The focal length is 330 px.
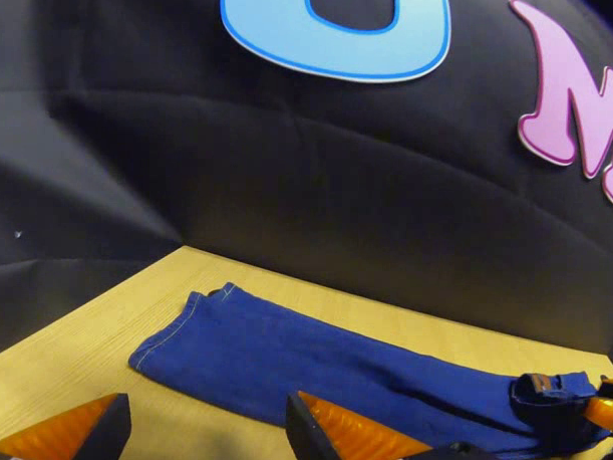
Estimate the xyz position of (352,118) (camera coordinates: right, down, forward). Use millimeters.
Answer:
(64, -154, 375)

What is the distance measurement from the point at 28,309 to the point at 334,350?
1.685ft

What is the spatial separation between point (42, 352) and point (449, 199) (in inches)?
20.67

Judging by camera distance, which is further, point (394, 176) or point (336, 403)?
point (394, 176)

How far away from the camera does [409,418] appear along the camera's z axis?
0.274 m

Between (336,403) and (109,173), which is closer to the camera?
(336,403)

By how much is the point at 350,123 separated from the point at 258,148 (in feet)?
0.426

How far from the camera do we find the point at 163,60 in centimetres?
35.9

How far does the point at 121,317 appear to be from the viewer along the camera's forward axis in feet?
1.033

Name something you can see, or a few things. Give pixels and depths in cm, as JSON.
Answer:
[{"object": "cuffs", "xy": [184, 332], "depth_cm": 31.6}]

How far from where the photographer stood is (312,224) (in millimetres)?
476

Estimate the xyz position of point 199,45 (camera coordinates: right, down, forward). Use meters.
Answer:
(-0.119, -0.283, 0.347)

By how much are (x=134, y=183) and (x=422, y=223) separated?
0.453m

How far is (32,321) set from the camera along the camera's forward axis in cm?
39.0

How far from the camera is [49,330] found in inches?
9.67

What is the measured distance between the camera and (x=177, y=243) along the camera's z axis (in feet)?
1.772

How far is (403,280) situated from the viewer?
505mm
